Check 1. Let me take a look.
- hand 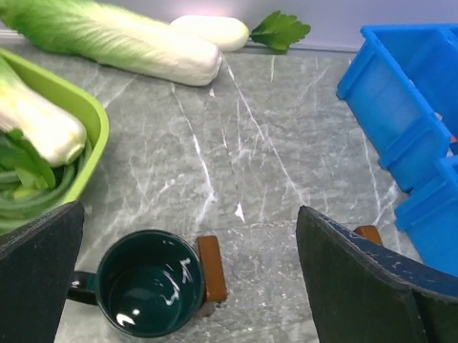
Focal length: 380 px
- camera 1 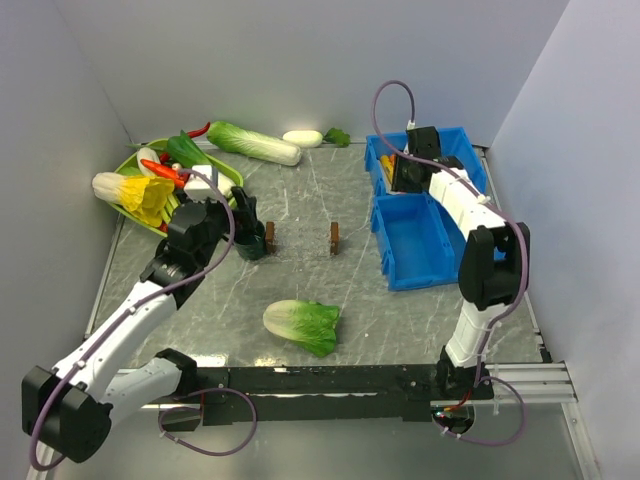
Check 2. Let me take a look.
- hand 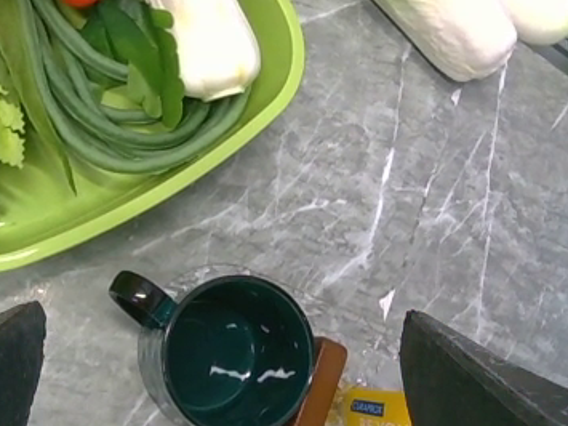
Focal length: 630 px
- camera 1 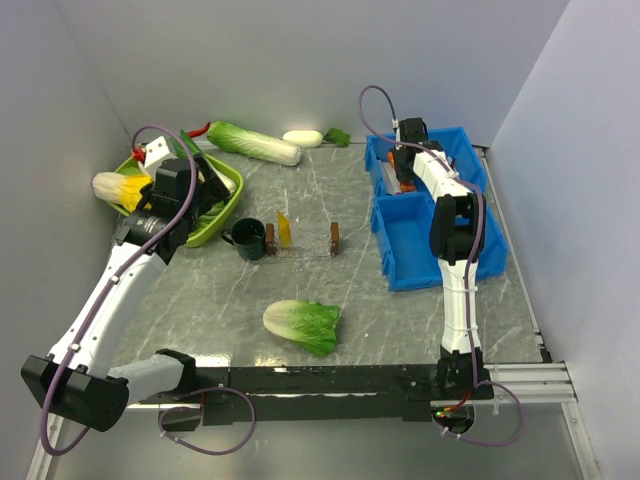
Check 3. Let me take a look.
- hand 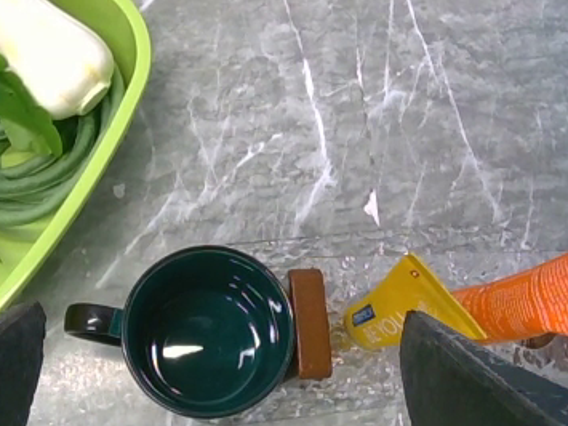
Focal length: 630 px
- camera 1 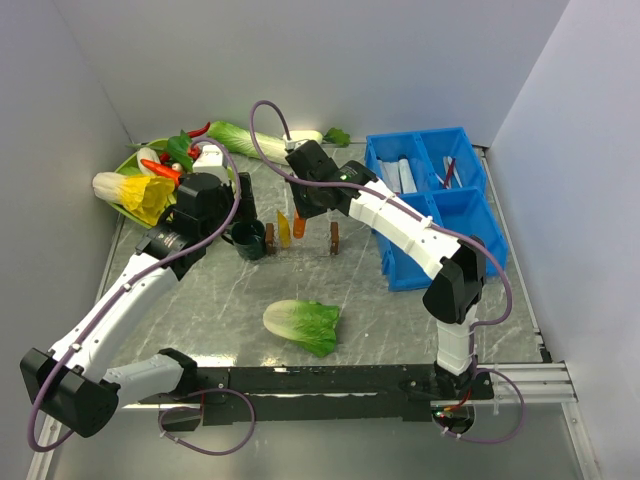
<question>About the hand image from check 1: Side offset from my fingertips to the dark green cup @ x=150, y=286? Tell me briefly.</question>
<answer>Best guess: 49 millimeters to the left.</answer>
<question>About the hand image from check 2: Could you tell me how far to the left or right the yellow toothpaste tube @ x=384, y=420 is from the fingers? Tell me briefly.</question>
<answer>Looks like 81 millimeters to the right.</answer>
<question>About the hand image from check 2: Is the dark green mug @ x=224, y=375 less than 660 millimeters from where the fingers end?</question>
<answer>yes</answer>
